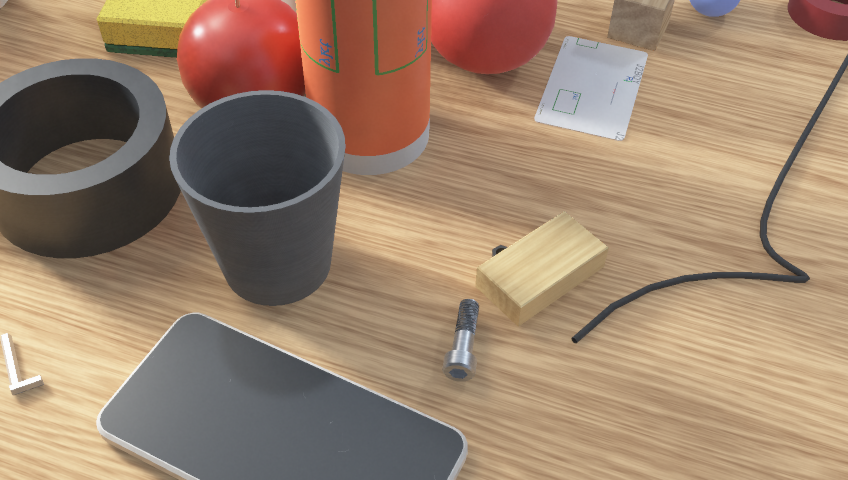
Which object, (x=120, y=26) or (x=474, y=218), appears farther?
(x=120, y=26)

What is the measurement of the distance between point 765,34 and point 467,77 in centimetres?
20.1

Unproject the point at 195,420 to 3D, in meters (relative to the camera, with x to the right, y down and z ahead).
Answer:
(-0.102, 0.080, 0.424)

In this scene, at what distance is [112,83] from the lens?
1.689ft

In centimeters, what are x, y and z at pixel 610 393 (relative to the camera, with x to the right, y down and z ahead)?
(8.7, 7.2, 44.4)

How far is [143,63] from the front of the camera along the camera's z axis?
596 millimetres

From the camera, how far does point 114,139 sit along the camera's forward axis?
55.1cm

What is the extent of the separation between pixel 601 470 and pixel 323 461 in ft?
0.400

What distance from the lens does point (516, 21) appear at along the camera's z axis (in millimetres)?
541

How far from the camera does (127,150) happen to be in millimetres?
477

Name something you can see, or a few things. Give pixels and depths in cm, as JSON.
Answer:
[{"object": "hex key", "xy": [14, 368], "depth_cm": 44.4}, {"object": "phone", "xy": [266, 416], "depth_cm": 42.5}]

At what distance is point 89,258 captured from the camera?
494 millimetres

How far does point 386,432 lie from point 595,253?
141 mm

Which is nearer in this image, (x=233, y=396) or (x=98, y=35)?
(x=233, y=396)

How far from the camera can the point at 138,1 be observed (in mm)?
594

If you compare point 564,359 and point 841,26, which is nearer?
point 564,359

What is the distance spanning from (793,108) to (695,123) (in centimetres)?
6.3

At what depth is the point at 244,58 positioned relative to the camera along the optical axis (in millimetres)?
507
